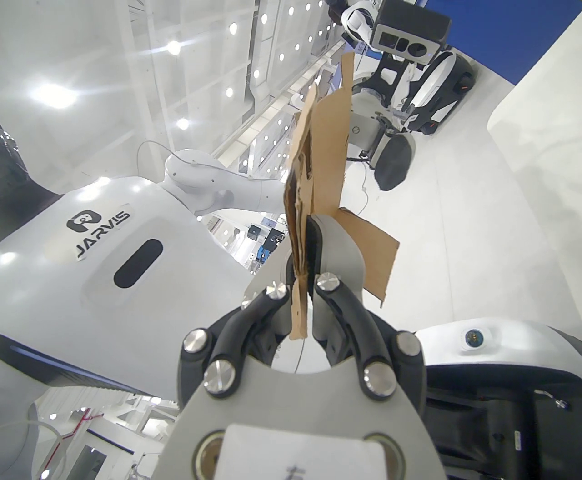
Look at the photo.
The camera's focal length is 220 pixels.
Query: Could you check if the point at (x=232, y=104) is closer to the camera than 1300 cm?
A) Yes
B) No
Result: A
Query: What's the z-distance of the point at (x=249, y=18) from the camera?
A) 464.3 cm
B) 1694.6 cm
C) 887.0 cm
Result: A
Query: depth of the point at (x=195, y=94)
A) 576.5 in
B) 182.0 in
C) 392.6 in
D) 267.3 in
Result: B
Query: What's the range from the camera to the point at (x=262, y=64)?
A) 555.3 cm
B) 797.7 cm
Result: A
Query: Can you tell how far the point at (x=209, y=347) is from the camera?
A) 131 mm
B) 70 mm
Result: B
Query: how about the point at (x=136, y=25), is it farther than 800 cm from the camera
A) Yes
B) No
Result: B
